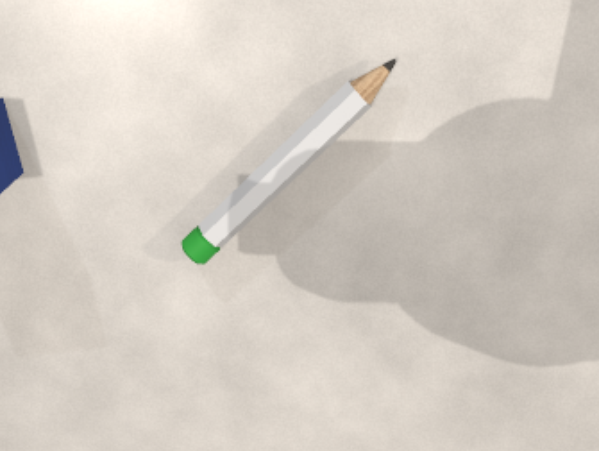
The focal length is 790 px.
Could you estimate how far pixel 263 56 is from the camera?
25.0cm

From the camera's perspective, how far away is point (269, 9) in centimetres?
24.6

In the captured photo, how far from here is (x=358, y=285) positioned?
277mm

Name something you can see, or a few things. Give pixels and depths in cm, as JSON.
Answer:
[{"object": "pencil", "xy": [285, 165], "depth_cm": 25.2}]

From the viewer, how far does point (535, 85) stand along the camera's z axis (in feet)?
0.834

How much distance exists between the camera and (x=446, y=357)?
0.287 meters

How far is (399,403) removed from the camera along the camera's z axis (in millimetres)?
294

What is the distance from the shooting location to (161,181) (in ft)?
0.865

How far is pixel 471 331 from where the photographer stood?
28.4 centimetres
